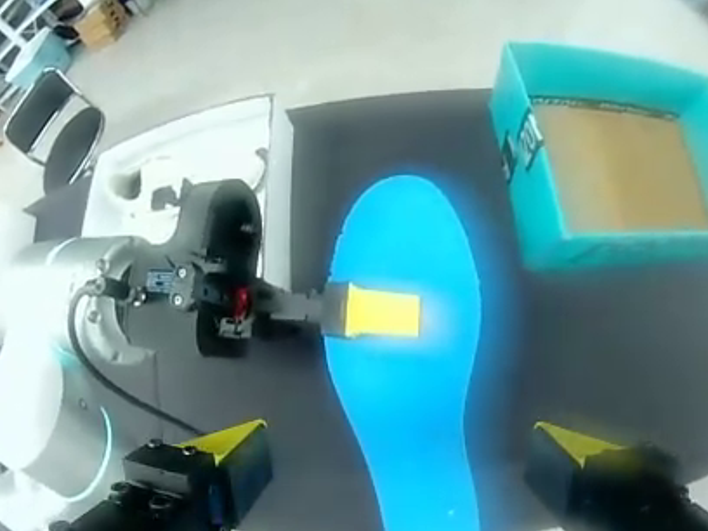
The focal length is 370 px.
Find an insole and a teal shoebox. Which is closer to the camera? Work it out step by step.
Insole: pixel (403, 238), depth ≈ 20.8 cm
Teal shoebox: pixel (627, 162), depth ≈ 50.4 cm
Comparison: 20.8 < 50.4
Closer to the camera: insole
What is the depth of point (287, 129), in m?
0.506
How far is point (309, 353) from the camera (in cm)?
49.5
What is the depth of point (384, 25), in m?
1.465
